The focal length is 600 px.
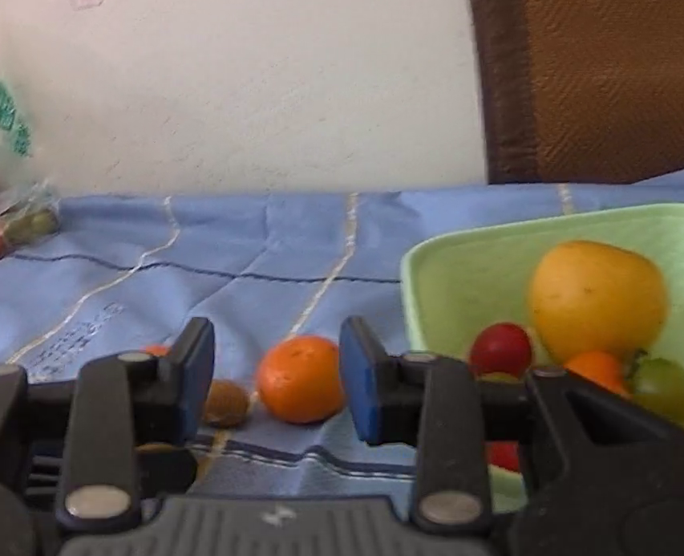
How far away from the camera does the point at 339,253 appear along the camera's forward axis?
428mm

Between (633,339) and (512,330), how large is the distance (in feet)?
0.173

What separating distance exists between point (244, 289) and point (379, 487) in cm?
20.0

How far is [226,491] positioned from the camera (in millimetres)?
223

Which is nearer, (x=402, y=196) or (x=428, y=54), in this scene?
(x=428, y=54)

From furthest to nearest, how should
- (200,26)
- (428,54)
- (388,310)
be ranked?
(200,26) > (428,54) > (388,310)

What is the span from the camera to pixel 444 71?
401 mm

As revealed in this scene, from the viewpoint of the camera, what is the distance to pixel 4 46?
19.23 inches

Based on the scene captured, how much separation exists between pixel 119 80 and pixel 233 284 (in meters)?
0.229

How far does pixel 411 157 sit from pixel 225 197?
15.4cm

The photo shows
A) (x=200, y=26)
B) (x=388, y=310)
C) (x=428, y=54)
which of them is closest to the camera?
(x=388, y=310)

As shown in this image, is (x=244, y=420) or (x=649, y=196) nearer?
(x=244, y=420)

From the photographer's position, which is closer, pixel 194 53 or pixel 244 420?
pixel 244 420

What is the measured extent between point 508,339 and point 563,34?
22.0 centimetres

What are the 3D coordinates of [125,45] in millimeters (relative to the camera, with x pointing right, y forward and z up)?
(-183, 457, 196)

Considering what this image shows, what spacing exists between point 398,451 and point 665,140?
28.4 cm

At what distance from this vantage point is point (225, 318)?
348 millimetres

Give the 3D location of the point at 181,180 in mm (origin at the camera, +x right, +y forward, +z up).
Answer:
(-141, 509, 84)

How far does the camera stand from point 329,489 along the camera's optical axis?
21.7 centimetres

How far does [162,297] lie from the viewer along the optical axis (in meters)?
0.380

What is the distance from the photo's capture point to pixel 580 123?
0.373 m

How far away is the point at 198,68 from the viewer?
45.1 cm

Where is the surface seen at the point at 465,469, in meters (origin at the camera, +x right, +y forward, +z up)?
(0.015, 0.069, -0.024)
